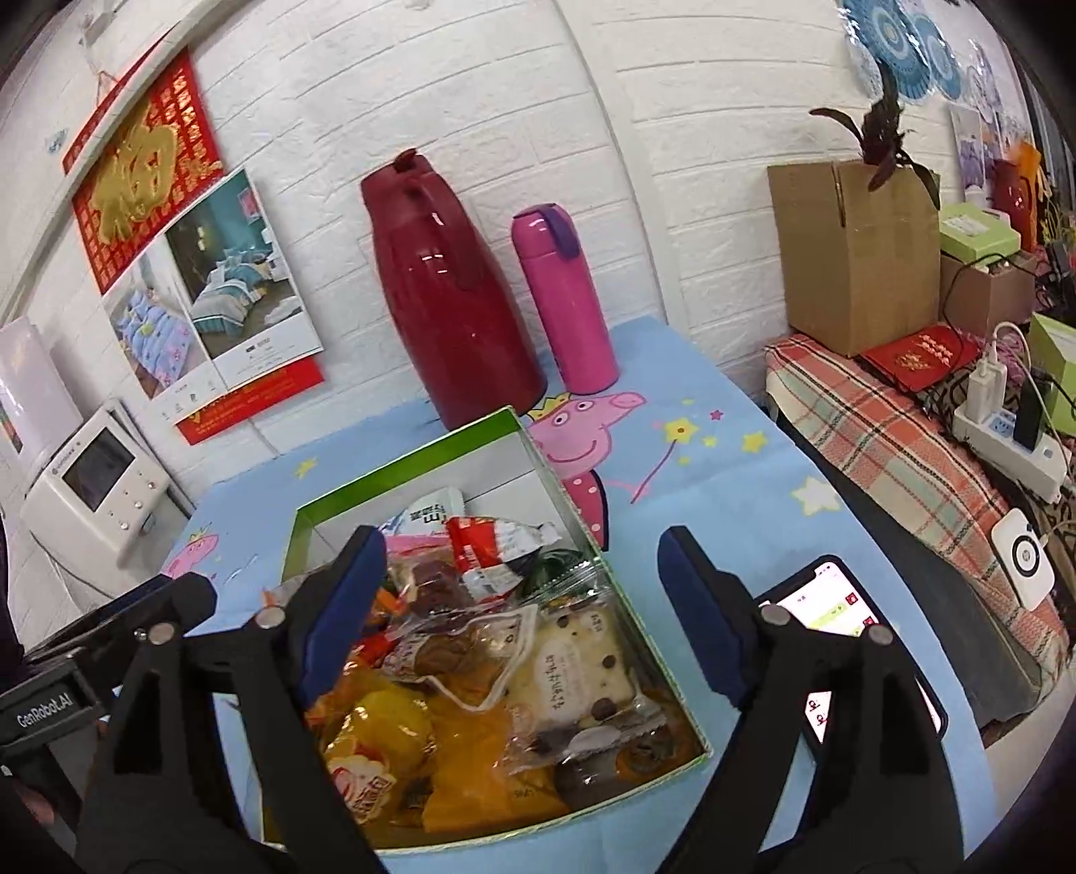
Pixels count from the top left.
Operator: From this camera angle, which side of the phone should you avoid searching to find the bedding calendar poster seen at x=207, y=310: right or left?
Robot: Right.
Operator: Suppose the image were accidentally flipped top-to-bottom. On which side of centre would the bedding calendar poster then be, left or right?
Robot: Left.
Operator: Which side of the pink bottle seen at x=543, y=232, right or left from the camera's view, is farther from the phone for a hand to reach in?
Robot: Left.
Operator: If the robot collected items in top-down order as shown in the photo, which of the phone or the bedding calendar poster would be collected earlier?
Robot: The bedding calendar poster.
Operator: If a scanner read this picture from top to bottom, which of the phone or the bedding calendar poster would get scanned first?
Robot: The bedding calendar poster.
